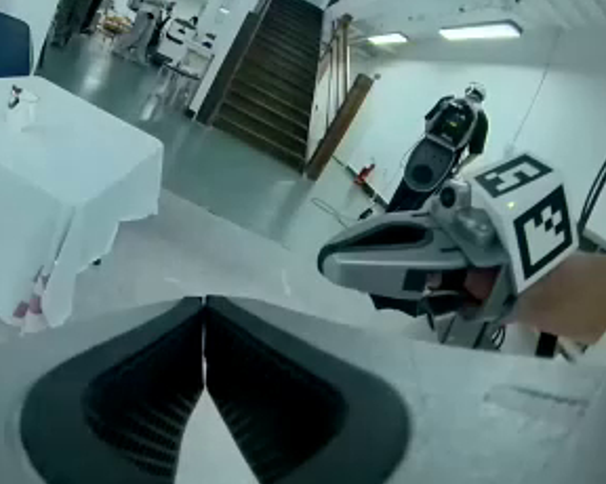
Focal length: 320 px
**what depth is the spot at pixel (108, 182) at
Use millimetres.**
roughly 684 millimetres

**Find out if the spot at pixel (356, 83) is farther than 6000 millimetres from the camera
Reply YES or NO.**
NO

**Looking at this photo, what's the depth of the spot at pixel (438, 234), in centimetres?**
roughly 25.3 centimetres

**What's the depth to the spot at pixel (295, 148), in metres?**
roughly 3.672 metres

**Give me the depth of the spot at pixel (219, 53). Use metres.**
roughly 2.832 metres

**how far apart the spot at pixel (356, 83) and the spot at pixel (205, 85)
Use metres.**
roughly 1.652 metres

